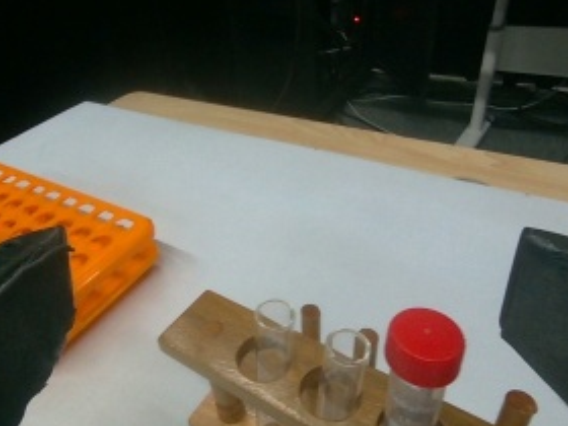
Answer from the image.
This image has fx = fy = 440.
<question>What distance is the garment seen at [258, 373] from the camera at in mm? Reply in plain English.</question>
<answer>I can't find the garment in this picture.</answer>
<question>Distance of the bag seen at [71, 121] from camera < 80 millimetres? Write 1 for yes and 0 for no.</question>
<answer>I don't see the bag anywhere in the frame.</answer>
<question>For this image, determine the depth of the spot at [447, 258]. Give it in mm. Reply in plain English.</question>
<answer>Maybe 337 millimetres.</answer>
